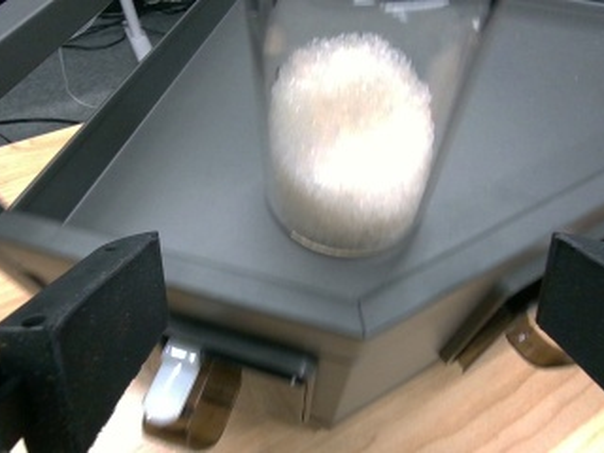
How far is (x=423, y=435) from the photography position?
20.9 centimetres

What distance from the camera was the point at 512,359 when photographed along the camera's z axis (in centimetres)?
23.4

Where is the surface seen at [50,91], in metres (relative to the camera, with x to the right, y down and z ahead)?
(-0.975, -0.523, 1.594)

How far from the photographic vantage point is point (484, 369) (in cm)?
22.9

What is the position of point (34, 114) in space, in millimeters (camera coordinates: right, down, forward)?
(-977, -411, 1507)

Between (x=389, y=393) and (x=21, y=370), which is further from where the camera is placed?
(x=389, y=393)

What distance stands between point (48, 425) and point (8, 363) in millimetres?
12

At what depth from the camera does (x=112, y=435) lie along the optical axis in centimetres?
20.3

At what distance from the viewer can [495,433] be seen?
0.690ft

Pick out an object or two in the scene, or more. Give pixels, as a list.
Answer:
- tray [572, 114]
- jar [348, 142]

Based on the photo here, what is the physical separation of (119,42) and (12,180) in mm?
1799

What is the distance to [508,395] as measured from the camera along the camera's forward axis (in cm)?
22.2

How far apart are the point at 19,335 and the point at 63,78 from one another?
1934 millimetres

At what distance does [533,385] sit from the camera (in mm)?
226

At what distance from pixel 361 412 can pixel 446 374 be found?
53mm

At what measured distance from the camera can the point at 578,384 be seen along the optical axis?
0.754 ft
